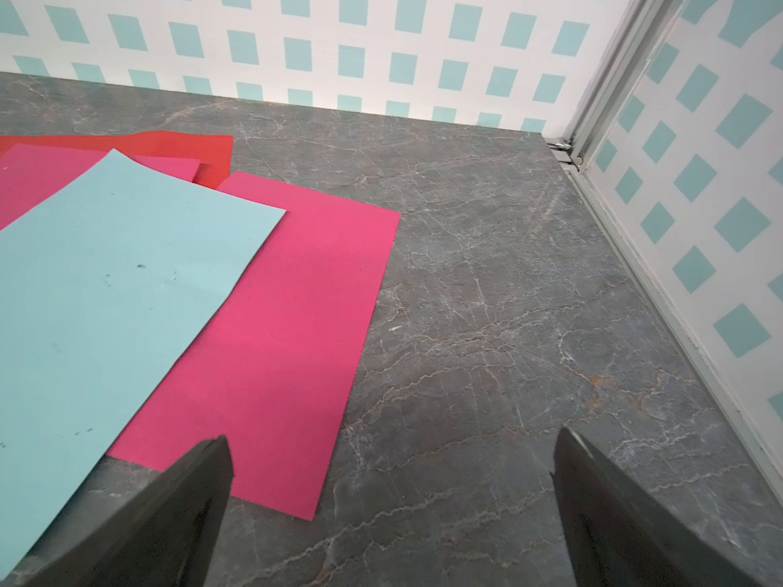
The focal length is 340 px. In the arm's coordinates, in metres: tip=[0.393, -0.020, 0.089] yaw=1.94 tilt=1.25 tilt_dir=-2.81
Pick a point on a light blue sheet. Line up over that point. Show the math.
Light blue sheet: at (55, 325)
Going straight down, the gripper lands at: (366, 529)
Offset right in the image ≈ -0.178 m
Offset up in the image ≈ 0.082 m
Image right, in the arm's axes = (cos(yaw), sin(yaw)) = (cos(1.94), sin(1.94)) = (-0.361, 0.933)
Image up, in the arm's axes = (-sin(yaw), cos(yaw)) = (-0.933, -0.361)
Move = offset right × image right + offset up × image up = -0.178 × (-0.361, 0.933) + 0.082 × (-0.933, -0.361) = (-0.012, -0.196) m
Target = tip + move = (0.393, -0.020) + (-0.012, -0.196) = (0.381, -0.216) m
Distance to move = √((-0.012)² + (-0.196)²) = 0.196 m
Lined up before the move (within 0.02 m)? 0.196 ≥ 0.02, so no
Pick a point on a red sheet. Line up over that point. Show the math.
Red sheet: at (260, 382)
Going straight down, the gripper lands at: (366, 529)
Offset right in the image ≈ -0.060 m
Offset up in the image ≈ 0.060 m
Image right, in the arm's axes = (cos(yaw), sin(yaw)) = (cos(1.94), sin(1.94)) = (-0.361, 0.933)
Image up, in the arm's axes = (-sin(yaw), cos(yaw)) = (-0.933, -0.361)
Move = offset right × image right + offset up × image up = -0.060 × (-0.361, 0.933) + 0.060 × (-0.933, -0.361) = (-0.034, -0.078) m
Target = tip + move = (0.393, -0.020) + (-0.034, -0.078) = (0.359, -0.098) m
Distance to move = √((-0.034)² + (-0.078)²) = 0.085 m
Lined up before the move (within 0.02 m)? 0.085 ≥ 0.02, so no
